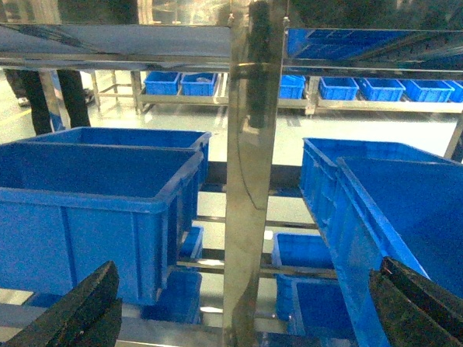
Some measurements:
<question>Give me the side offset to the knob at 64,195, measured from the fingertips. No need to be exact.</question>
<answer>not in the image</answer>
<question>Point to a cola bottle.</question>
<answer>cola bottle not visible</answer>
